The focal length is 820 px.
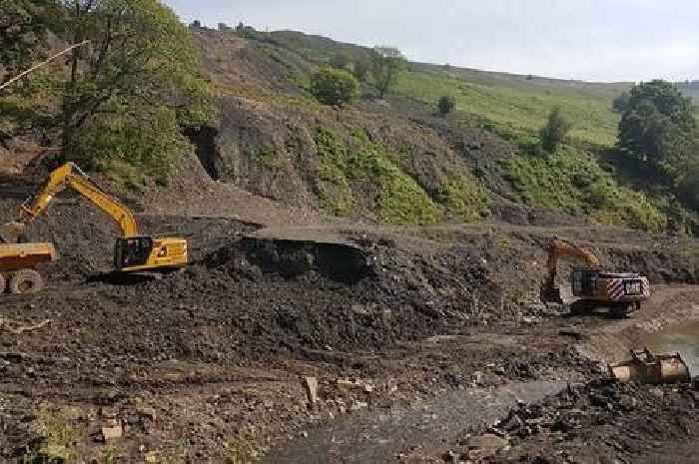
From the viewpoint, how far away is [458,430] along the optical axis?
18.9 meters

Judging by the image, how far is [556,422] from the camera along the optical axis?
1747 centimetres

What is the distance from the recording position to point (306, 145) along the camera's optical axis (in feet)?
160

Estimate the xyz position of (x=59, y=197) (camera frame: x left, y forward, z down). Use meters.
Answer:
(11.47, 32.28, -1.38)

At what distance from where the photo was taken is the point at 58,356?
20.0m

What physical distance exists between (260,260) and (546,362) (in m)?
9.78

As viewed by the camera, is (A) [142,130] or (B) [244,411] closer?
(B) [244,411]

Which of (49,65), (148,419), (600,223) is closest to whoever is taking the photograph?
(148,419)

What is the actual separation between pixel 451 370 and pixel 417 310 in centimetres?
495

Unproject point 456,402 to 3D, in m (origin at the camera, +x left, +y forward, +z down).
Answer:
(-2.76, 20.97, 4.38)

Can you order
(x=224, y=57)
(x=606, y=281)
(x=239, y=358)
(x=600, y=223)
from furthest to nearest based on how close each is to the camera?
(x=224, y=57) → (x=600, y=223) → (x=606, y=281) → (x=239, y=358)

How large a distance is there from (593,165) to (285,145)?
3061cm

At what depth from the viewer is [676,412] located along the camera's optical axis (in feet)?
58.0

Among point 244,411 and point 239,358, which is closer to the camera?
point 244,411

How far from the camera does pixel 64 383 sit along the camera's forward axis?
18.5 m

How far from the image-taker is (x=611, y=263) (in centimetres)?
4181

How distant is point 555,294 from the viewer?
33.0 m

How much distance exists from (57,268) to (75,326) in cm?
657

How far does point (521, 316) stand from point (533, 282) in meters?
4.90

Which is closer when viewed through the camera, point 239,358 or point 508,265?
point 239,358

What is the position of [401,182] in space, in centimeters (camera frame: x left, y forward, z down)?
(-323, 5038, -308)

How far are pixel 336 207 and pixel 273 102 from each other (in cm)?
1139

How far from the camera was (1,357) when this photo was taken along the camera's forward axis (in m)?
19.4
